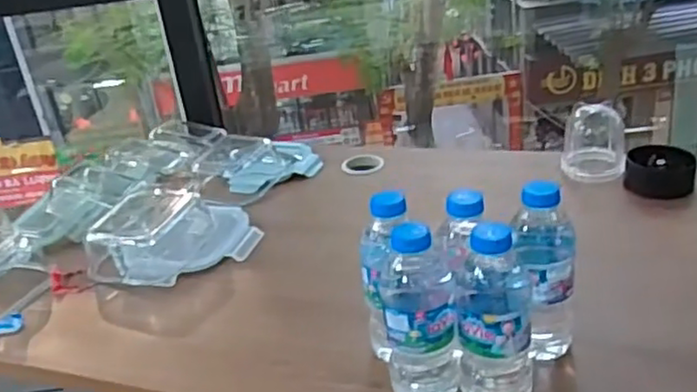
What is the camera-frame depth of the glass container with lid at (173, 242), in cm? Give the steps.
Edge pixels: (87, 232), (260, 240)
Actual size across the line of sight ≈ 22.8 cm
Apparent size = √((260 - 87)² + (240 - 232)²) = 173 px
Focal length ≈ 660 px
Distance = focal length · actual size / apparent size = 660 · 22.8 / 173 = 87.0 cm
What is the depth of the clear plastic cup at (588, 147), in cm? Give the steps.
Edge pixels: (592, 103), (592, 182)
Actual size across the line of sight ≈ 11.1 cm
Apparent size = 182 - 103 = 79 px
Distance = focal length · actual size / apparent size = 660 · 11.1 / 79 = 92.7 cm
